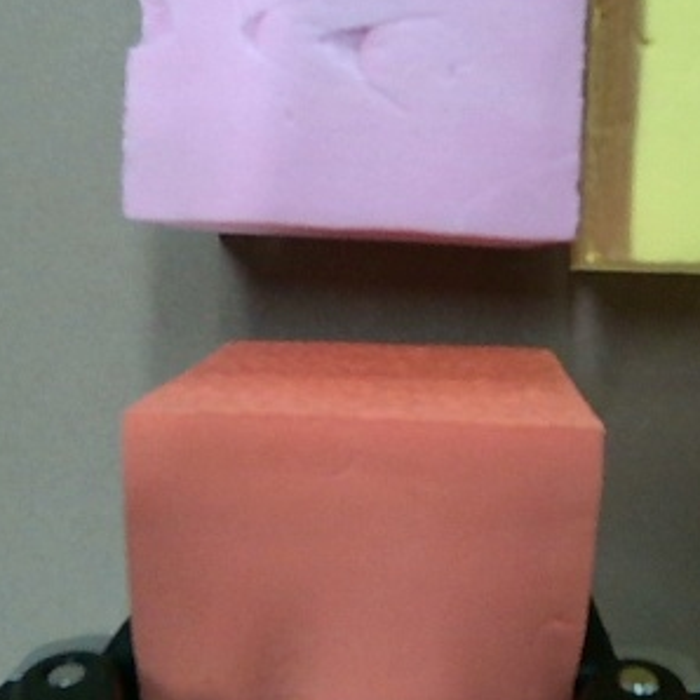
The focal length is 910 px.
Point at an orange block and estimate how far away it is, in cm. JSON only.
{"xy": [365, 517], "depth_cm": 11.0}
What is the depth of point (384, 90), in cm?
12.2
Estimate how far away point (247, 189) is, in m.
0.122
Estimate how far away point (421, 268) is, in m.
0.181
